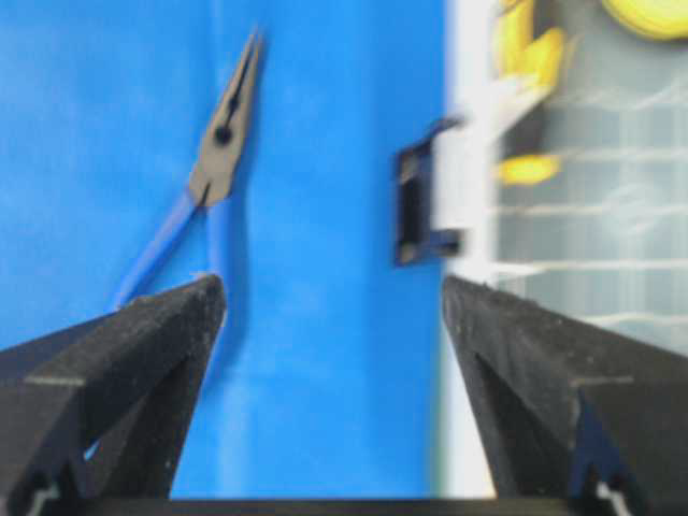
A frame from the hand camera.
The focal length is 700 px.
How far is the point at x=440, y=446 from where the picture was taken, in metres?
About 0.295m.
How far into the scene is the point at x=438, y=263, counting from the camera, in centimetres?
About 30.2cm.
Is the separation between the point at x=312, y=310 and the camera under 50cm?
Yes.
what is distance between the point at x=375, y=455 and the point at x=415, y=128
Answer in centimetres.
About 14.2cm.
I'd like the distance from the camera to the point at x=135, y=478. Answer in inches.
About 4.6in.
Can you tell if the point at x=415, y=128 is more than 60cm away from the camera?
No.
